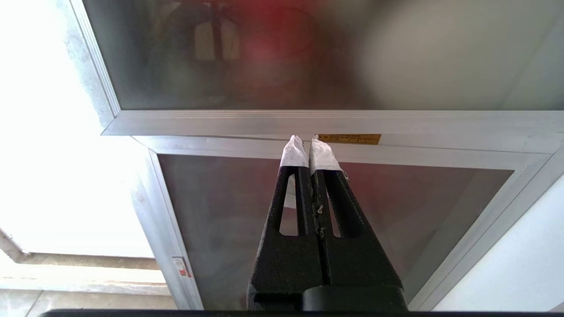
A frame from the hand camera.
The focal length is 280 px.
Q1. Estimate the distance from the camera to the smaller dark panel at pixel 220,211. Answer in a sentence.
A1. The smaller dark panel at pixel 220,211 sits about 503 mm away.

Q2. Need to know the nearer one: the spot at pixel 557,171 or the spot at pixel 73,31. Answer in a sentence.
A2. The spot at pixel 73,31 sits closer.

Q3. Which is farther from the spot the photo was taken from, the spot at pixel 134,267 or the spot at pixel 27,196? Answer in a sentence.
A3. That's the spot at pixel 134,267.

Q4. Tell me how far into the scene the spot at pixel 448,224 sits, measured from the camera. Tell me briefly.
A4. Looks like 516 mm.

